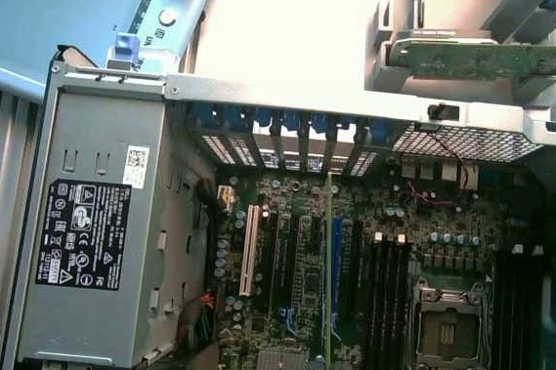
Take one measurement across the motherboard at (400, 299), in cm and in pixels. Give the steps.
Physical span ≈ 30.5 cm
Endpoints: (213, 292), (528, 304)
Span in the image = sqrt((528 - 213)^2 + (304 - 292)^2) = 315 px
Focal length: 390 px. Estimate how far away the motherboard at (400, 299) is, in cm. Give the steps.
Depth = focal length * physical span / span in the image = 390 * 30.5 / 315 = 37.8 cm
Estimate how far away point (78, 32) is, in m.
0.385
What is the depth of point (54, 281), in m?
0.228
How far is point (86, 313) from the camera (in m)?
0.227
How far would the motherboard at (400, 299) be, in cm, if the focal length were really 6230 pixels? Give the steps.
Depth = focal length * physical span / span in the image = 6230 * 30.5 / 315 = 603.2 cm
